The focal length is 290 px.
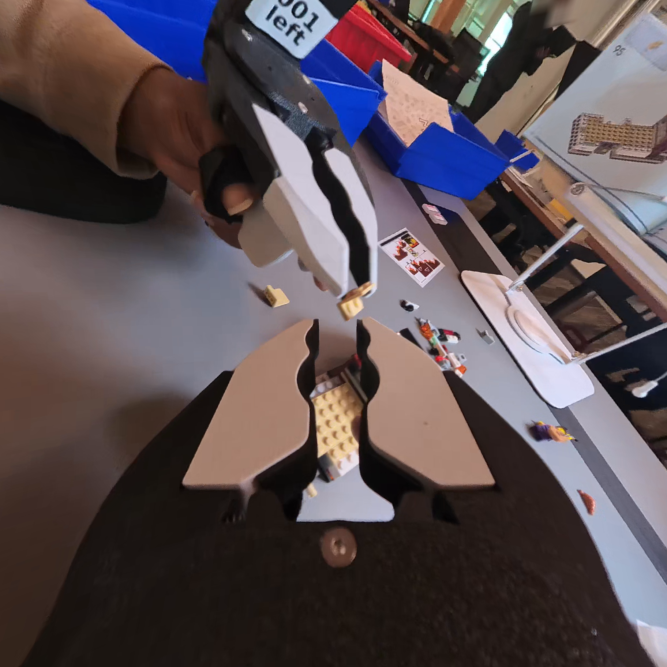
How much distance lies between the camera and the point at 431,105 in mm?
641

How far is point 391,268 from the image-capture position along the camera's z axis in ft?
1.202

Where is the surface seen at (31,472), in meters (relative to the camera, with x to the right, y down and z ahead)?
(-0.132, 0.061, 0.130)

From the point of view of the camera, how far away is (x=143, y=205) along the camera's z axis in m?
0.232

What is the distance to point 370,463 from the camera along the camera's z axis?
71 millimetres

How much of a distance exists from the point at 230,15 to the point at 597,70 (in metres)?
0.394

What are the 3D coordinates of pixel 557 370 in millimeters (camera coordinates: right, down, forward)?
(313, 52, 404)

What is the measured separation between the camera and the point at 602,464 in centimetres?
33.2

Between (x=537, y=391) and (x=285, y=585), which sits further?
(x=537, y=391)

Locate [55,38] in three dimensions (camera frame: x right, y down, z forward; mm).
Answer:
(-159, -168, 176)

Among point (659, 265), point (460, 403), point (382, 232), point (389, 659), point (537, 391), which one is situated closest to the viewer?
point (389, 659)

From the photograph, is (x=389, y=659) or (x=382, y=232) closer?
(x=389, y=659)

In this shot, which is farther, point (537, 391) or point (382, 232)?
point (382, 232)

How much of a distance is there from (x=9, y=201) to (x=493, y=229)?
251.2 cm

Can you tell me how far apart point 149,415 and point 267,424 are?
0.399 feet

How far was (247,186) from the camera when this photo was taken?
140 mm

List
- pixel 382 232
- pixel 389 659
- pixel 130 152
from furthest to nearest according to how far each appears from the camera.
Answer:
pixel 382 232, pixel 130 152, pixel 389 659

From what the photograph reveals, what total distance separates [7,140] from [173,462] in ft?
0.878

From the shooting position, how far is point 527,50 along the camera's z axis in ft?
8.930

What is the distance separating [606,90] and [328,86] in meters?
0.297

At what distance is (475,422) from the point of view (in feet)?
0.248

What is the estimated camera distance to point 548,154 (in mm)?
349

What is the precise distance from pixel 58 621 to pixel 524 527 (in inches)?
3.10
